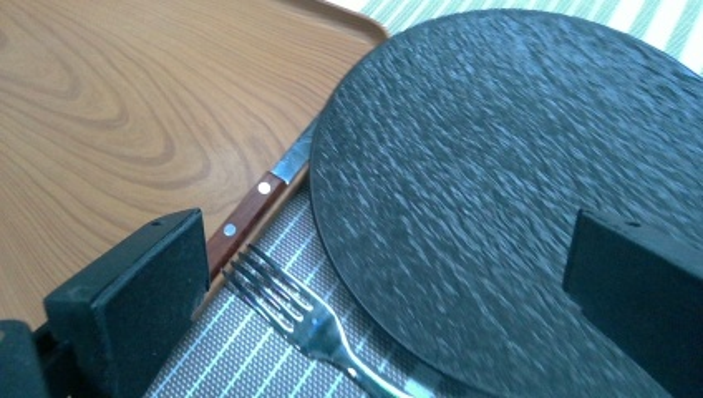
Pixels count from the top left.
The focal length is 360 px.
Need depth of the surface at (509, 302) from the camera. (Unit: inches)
5.9 inches.
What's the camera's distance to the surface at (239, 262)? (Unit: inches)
7.0 inches.
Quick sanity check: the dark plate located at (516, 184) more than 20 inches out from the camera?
No.
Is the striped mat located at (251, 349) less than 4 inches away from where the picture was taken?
No.
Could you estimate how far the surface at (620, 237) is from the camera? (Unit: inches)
2.9 inches.
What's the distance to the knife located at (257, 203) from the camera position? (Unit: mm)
183 millimeters.
